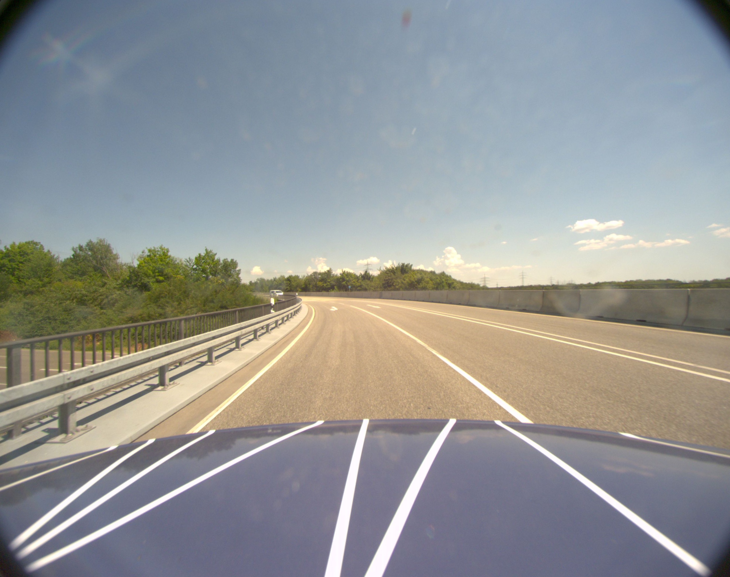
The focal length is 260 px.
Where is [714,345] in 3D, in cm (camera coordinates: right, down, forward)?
(846, 132, 623)

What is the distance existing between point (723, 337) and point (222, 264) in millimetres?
63213

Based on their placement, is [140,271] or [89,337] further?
[140,271]

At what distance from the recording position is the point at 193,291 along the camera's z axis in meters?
44.4

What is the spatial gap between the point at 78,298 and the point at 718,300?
69601 millimetres

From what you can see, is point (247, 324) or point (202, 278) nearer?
point (247, 324)

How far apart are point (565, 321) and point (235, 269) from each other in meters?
51.2

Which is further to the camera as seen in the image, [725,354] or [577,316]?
[577,316]

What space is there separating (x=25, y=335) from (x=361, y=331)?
59728 millimetres

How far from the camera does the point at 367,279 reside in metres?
65.9

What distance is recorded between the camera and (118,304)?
41.5 metres

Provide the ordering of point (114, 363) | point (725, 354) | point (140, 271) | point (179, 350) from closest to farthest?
point (114, 363), point (179, 350), point (725, 354), point (140, 271)

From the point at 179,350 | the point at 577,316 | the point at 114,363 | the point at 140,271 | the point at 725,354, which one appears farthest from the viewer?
the point at 140,271

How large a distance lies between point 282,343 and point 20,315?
60.8m

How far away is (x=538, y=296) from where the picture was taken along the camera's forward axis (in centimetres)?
1362

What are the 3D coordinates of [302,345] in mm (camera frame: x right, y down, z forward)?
(-2041, 1729, 8214)

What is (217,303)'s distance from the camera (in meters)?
43.7

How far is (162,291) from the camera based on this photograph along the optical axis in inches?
1722

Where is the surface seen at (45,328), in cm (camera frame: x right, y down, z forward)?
(-4892, 561, 3911)

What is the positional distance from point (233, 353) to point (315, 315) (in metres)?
11.7

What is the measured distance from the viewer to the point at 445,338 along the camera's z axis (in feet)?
27.5

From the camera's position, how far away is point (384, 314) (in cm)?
1676

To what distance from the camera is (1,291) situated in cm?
4469
